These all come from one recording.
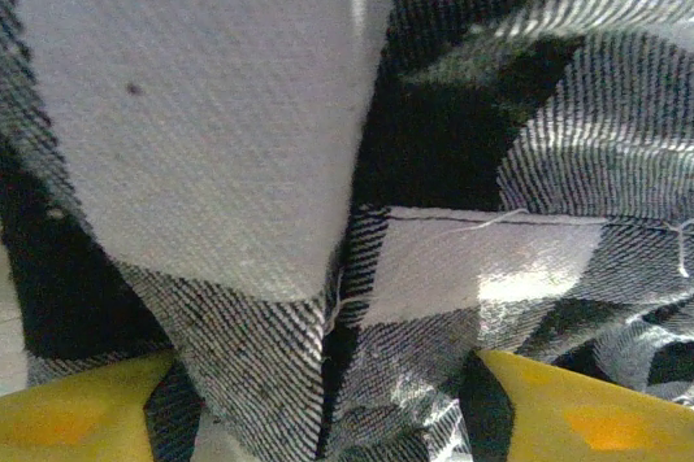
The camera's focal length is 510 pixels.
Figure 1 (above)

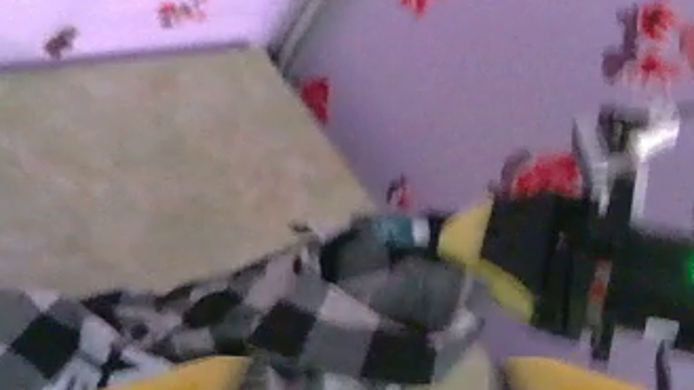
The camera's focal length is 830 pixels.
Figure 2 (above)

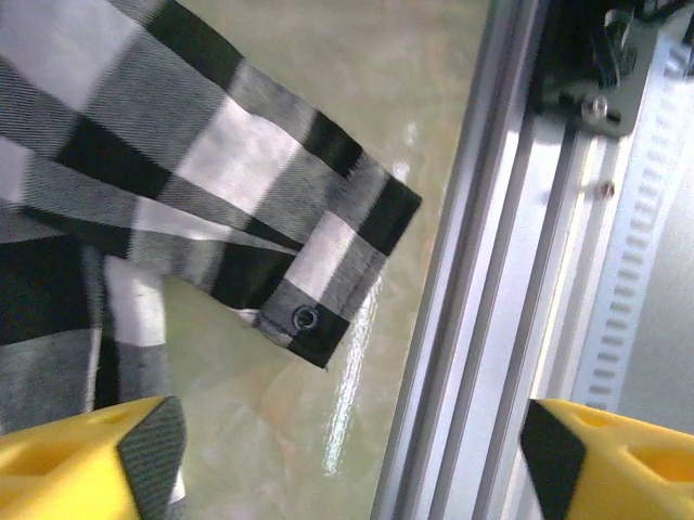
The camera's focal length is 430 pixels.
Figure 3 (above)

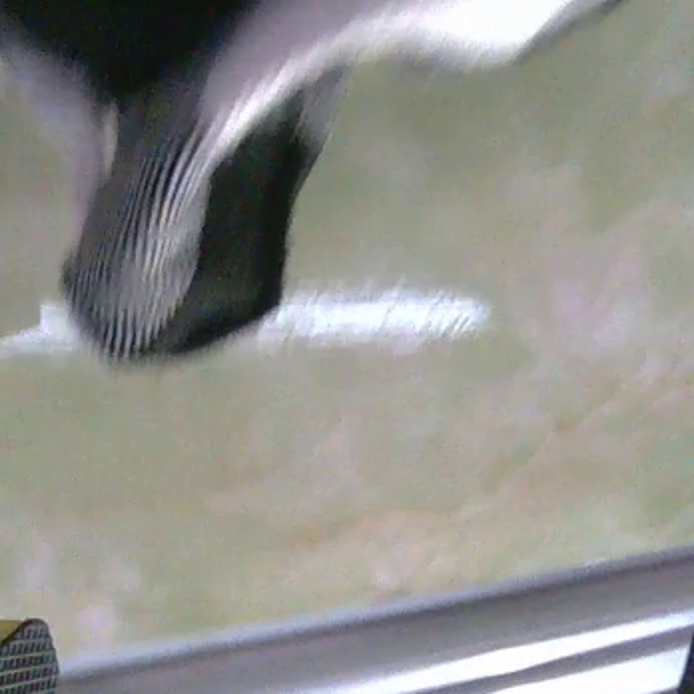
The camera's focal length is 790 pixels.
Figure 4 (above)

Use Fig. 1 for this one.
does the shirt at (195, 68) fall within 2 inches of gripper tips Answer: no
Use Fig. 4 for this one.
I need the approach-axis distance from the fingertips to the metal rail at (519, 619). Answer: about 3.4 inches
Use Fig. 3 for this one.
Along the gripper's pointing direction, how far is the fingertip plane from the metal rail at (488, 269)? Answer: about 5.6 inches
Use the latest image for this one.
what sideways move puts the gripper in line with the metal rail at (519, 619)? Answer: right: 1.6 inches
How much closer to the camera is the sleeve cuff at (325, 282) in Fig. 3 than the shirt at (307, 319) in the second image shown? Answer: 9.6 inches
